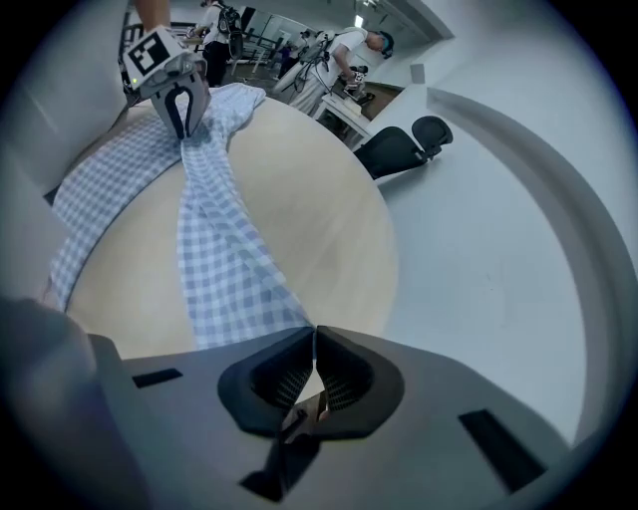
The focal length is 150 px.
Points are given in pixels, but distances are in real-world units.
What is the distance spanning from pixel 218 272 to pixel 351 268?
0.879ft

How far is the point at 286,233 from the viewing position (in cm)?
28.3

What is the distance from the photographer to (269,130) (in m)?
0.38

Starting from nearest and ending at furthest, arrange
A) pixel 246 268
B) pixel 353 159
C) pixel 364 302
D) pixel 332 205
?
pixel 246 268 < pixel 364 302 < pixel 332 205 < pixel 353 159

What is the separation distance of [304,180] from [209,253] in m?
0.29

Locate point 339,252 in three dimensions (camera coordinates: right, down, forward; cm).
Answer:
(5.3, 0.0, 34.3)

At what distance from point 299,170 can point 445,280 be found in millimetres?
703

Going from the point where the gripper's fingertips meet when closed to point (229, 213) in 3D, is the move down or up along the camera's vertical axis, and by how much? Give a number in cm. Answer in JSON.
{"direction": "up", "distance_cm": 11.1}

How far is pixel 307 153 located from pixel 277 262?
0.38 meters

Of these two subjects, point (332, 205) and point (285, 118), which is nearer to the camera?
point (332, 205)

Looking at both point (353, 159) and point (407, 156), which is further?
point (407, 156)

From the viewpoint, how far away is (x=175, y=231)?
0.18 metres

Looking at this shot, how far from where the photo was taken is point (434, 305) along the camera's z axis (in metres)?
0.53

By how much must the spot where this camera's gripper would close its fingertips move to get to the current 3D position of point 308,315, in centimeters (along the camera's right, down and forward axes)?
(-0.6, 5.4, 14.0)

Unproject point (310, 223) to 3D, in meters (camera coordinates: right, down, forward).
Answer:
(-0.013, -0.063, 0.326)

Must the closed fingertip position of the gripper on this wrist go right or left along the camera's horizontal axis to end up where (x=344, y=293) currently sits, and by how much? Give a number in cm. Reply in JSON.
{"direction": "right", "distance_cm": 6.5}

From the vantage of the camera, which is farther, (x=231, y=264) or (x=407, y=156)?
(x=407, y=156)

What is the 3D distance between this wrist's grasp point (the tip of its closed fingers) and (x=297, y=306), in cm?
12.8

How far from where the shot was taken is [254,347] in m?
0.07

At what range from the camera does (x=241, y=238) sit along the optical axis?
20.8 centimetres

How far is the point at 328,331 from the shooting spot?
0.325 ft

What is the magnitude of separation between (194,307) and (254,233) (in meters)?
0.13

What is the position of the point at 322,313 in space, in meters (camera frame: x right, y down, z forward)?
(0.011, 0.110, 0.263)

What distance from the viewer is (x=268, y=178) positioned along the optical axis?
31.0 cm

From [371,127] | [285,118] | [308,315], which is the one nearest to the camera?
[308,315]

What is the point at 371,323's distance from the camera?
1.045ft

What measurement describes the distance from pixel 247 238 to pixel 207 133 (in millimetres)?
290
